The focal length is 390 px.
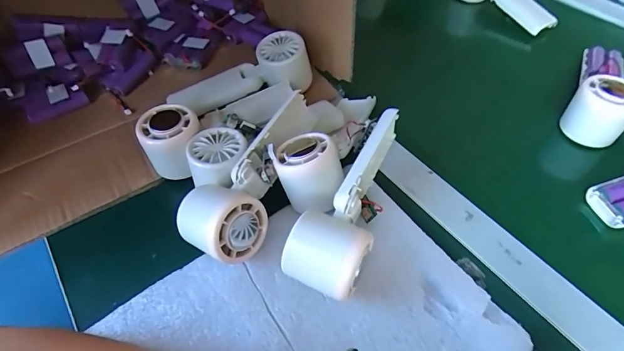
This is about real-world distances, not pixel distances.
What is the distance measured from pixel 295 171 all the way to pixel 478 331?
0.184m

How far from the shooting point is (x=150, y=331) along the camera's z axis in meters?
0.295

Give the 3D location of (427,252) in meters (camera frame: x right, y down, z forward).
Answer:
(0.098, 0.066, 0.330)

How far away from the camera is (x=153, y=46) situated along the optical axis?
19.33 inches

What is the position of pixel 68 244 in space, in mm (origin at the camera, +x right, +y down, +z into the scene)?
(-228, 65, 363)

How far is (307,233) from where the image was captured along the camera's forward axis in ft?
0.945

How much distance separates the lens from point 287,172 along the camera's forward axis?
1.050 feet

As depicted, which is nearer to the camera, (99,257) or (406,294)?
(406,294)

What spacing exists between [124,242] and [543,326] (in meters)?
0.371

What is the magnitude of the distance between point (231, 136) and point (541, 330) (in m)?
0.299

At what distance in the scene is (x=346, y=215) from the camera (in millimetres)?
302

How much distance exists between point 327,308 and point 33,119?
39.4 cm

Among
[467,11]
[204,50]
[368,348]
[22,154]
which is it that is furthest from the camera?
[467,11]

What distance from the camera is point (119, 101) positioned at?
1.530 ft

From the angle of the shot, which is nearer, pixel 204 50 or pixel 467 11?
pixel 204 50

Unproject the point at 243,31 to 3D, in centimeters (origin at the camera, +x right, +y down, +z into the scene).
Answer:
(-9.2, -19.4, 52.0)

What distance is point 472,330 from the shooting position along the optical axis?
0.946ft

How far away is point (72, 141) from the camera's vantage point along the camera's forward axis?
431 millimetres

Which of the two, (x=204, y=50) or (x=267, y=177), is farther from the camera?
(x=204, y=50)

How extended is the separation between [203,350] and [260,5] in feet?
1.477

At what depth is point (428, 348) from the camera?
11.11 inches

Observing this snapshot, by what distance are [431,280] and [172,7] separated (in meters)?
0.457

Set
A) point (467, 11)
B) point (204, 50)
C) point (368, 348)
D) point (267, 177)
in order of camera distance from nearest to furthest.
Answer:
point (368, 348) → point (267, 177) → point (204, 50) → point (467, 11)
